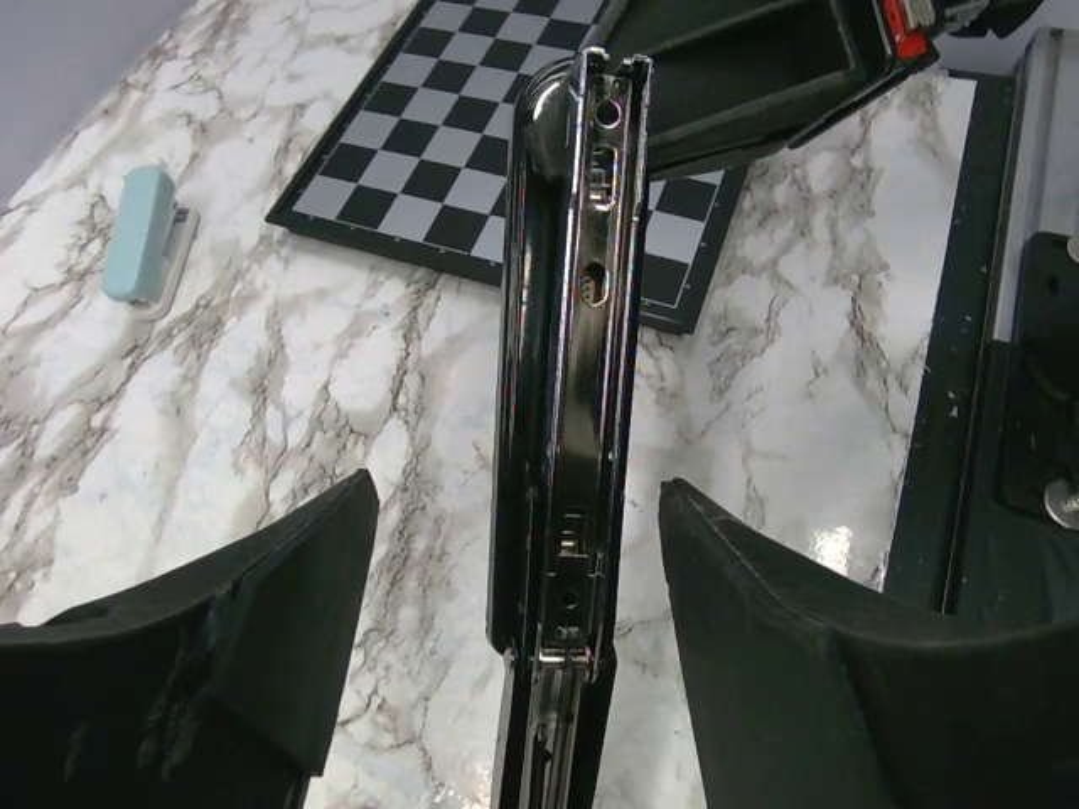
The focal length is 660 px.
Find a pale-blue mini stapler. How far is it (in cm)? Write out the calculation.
Pixel: (155, 228)
Opposite edges: (133, 314), (168, 174)
Size in pixels = √((168 − 133)² + (314 − 174)²) = 144 px
Real size ≈ 10.5 cm
Distance from the camera = focal length × real size ÷ size in pixels = 660 × 10.5 ÷ 144 = 48.1 cm
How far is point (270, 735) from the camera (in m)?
0.09
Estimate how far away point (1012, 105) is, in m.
0.50
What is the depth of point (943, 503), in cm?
36.8
